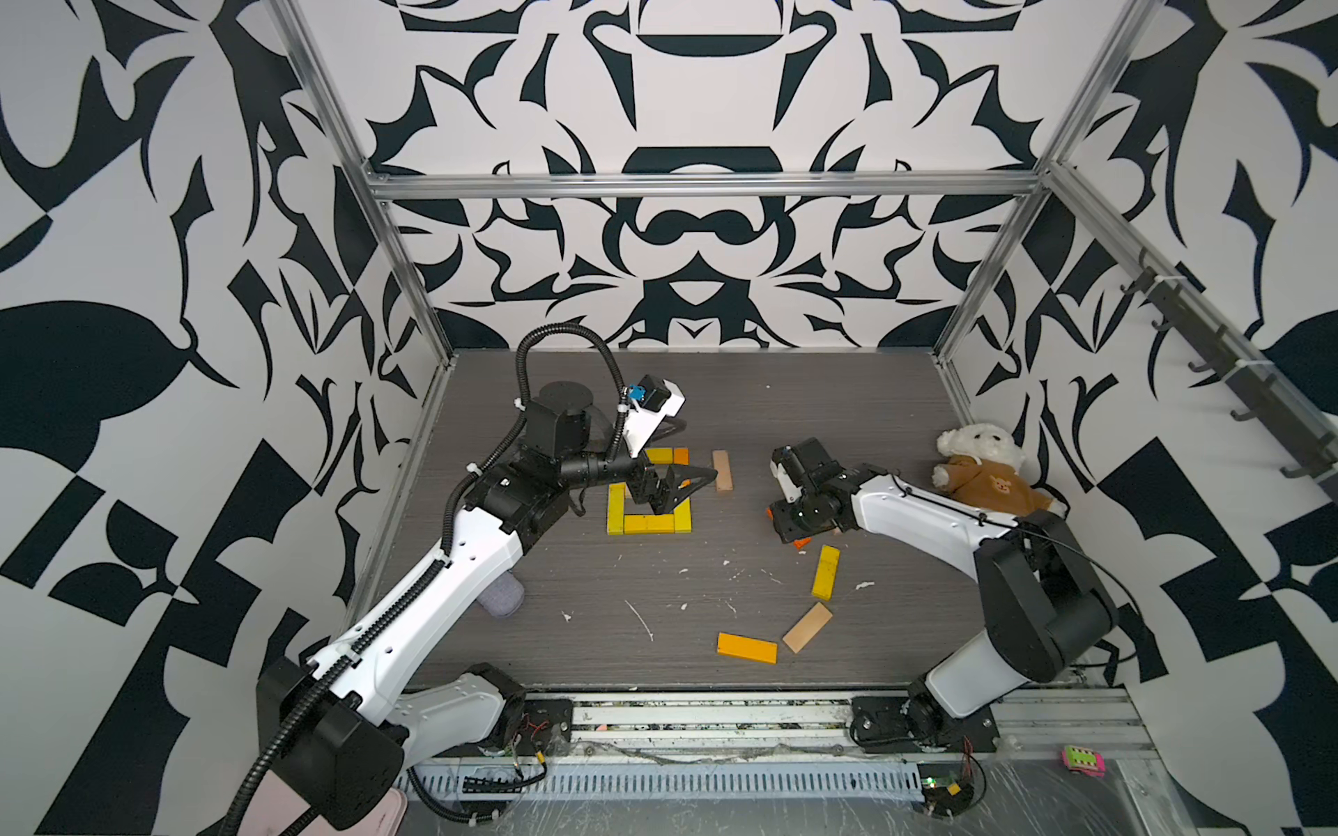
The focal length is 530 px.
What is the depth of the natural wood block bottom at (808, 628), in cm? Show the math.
True span ≈ 8.9 cm
Endpoints: (789, 647), (828, 608)
Apparent span = √((828 − 789)² + (647 − 608)²) = 55 px
Distance = focal length × true span ÷ apparent span = 530 × 8.9 ÷ 55 = 85.8 cm
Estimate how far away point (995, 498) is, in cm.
92.0
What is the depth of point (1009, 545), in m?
0.476
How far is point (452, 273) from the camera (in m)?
1.108
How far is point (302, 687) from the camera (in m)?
0.395
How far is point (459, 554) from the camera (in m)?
0.474
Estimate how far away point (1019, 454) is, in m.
1.000
